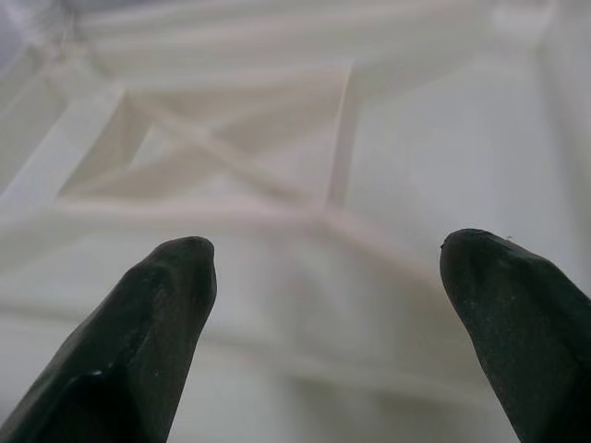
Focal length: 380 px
- If I'm looking through this camera, how far away is the point at (x=159, y=370) (cm)?
- About 6.4 cm.
- Could you estimate how far the point at (x=567, y=425) is from the camera (cm)?
- About 5.8 cm.
- What's the distance between the point at (x=528, y=294) and the point at (x=567, y=425) (cm)?
- About 2.1 cm.
- Checking: how far is the point at (x=163, y=381) from the point at (x=159, y=370) (cm)?
- About 0.3 cm.
- What's the z-distance of the point at (x=512, y=246) from the camera (cm)?
- About 8.1 cm.
- Depth to the point at (x=163, y=381), please. Report lengths in cm.
- About 6.6 cm.
- please estimate depth for the point at (x=449, y=257)
Report lengths in cm.
- About 9.6 cm.
